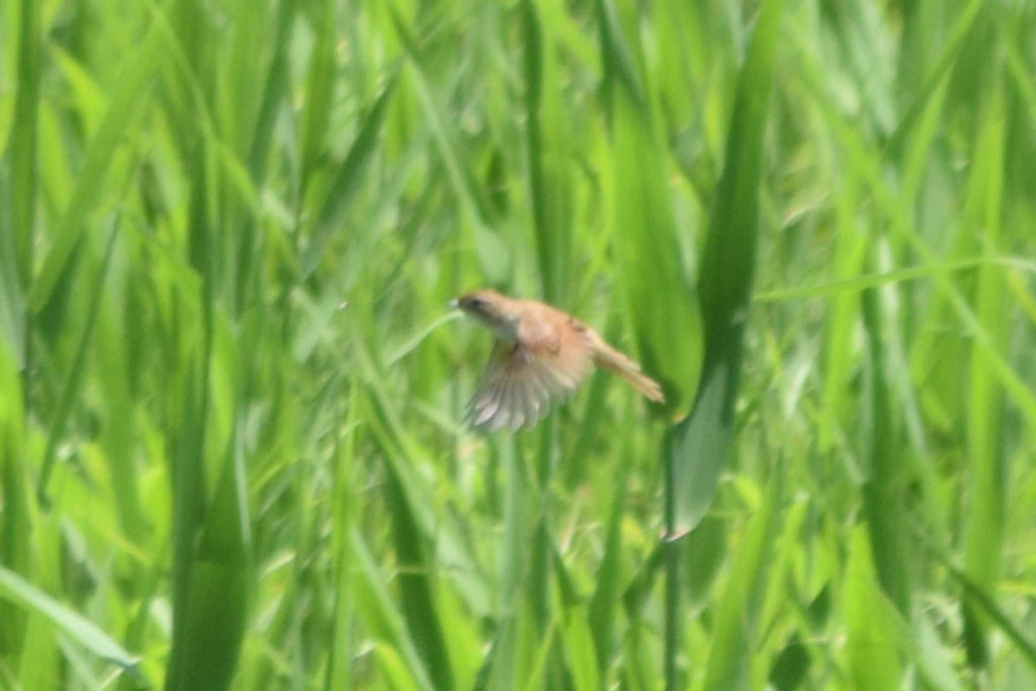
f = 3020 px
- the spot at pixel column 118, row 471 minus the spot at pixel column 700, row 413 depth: 0.25 metres
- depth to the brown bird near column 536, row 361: 1.65 metres
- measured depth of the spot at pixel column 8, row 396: 1.62 metres
